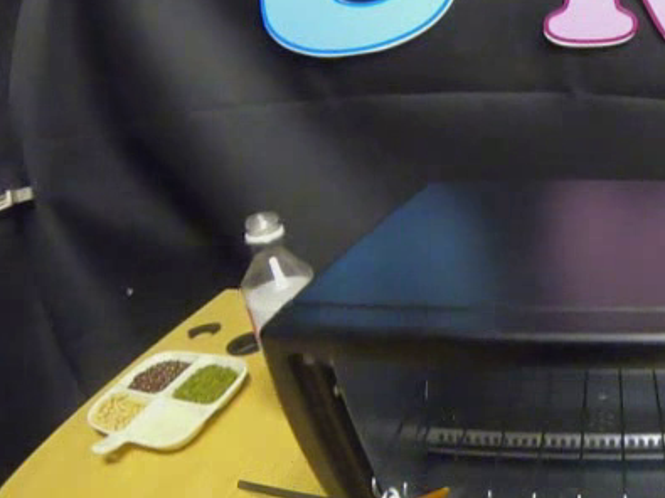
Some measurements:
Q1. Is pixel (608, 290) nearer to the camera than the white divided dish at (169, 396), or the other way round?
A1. Between pixel (608, 290) and the white divided dish at (169, 396), the nearer to the camera turns out to be pixel (608, 290).

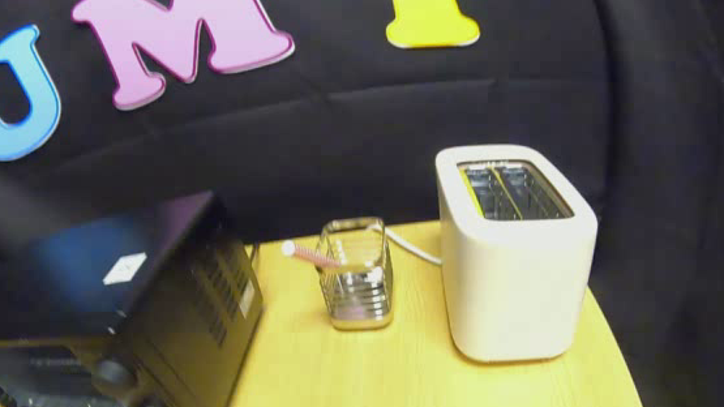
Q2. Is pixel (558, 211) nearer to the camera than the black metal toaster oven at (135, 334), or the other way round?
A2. Between pixel (558, 211) and the black metal toaster oven at (135, 334), the nearer to the camera turns out to be the black metal toaster oven at (135, 334).

